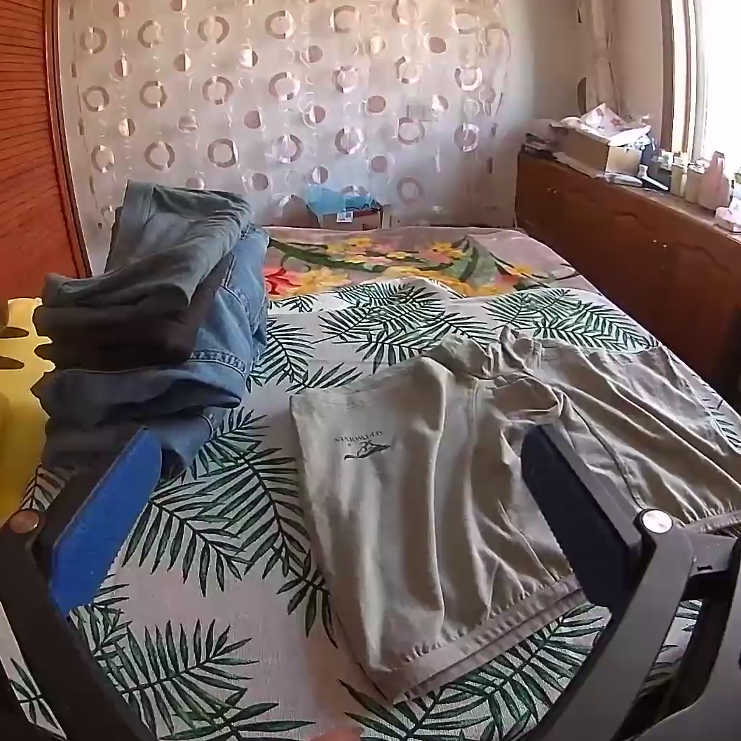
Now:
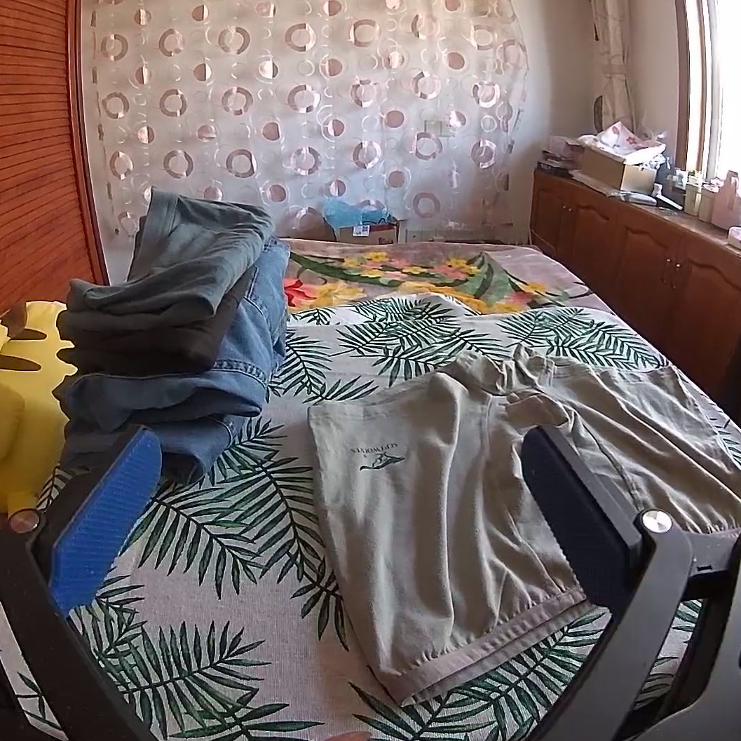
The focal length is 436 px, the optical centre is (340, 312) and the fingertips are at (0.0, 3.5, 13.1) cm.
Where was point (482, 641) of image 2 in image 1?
[475, 634]
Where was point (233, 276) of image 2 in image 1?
[208, 264]
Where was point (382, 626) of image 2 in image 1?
[371, 621]
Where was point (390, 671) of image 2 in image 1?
[380, 668]
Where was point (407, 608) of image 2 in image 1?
[396, 603]
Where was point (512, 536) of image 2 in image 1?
[503, 525]
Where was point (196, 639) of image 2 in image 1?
[182, 638]
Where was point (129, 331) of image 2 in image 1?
[105, 325]
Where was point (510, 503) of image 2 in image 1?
[500, 491]
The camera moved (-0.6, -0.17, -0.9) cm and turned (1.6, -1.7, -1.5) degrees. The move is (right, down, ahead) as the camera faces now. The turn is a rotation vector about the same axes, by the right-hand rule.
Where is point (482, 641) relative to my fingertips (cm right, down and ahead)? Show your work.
In image 1: (475, 634)
Lens distortion: too large to triangulate
Depth by eye ≈ 19.0 cm
Right of the camera ≈ 8.3 cm
Down from the camera ≈ 19.1 cm
From the fingertips = (right, down, depth) − fingertips = (8.3, 19.1, 19.0) − (0.0, 3.5, 13.1) = (8.3, 15.6, 5.9) cm
Between the fingers? no
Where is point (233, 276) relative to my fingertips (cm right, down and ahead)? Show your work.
In image 1: (208, 264)
Lens distortion: too large to triangulate
Depth by eye ≈ 31.7 cm
Right of the camera ≈ -8.0 cm
Down from the camera ≈ -2.7 cm
From the fingertips = (right, down, depth) − fingertips = (-8.0, -2.7, 31.7) − (0.0, 3.5, 13.1) = (-8.0, -6.2, 18.6) cm
Between the fingers? no
